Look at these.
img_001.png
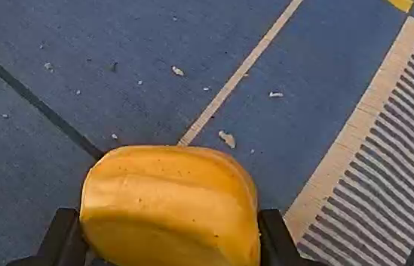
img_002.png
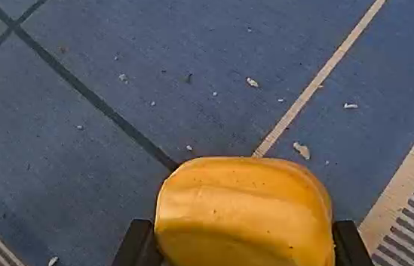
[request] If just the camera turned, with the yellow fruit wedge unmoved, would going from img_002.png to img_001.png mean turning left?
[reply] no
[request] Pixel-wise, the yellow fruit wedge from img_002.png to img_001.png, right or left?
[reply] left
